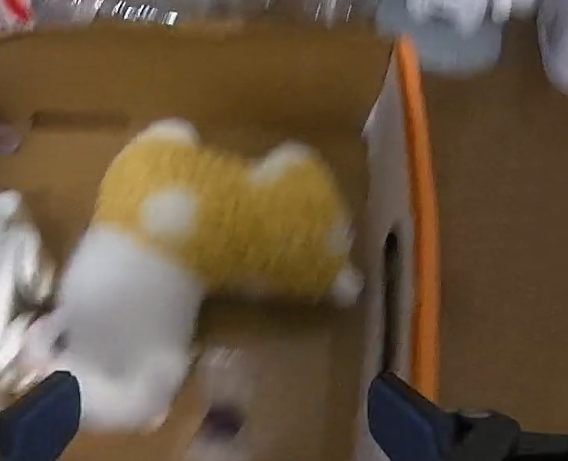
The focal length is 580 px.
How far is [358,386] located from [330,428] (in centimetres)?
2.1

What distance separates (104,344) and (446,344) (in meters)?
0.144

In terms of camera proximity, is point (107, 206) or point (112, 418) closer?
point (112, 418)

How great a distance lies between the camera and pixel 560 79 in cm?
32.5

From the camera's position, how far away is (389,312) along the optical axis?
214mm

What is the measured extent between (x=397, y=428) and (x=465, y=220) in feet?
0.593

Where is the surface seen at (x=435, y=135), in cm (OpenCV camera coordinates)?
(8.2, -5.1, 30.2)

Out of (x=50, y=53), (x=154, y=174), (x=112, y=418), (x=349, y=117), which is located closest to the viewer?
(x=112, y=418)

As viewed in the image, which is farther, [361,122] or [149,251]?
[361,122]

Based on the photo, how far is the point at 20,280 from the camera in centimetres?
22.1

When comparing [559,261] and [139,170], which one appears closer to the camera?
[139,170]

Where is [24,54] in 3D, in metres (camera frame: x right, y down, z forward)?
(-0.125, -0.087, 0.254)

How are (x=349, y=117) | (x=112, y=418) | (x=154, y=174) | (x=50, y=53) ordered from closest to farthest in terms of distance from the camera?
(x=112, y=418), (x=154, y=174), (x=50, y=53), (x=349, y=117)

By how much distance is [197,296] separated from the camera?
21.2 cm

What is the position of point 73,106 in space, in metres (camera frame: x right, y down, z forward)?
(-0.109, -0.066, 0.286)

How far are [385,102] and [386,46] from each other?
26 millimetres

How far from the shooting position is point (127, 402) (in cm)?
19.1

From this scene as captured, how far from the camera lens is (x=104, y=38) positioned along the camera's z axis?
0.805 feet

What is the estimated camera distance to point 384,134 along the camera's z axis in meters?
0.251

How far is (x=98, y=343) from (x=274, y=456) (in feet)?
0.270

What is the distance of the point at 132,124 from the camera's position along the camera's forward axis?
296mm

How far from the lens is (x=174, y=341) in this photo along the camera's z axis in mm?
199
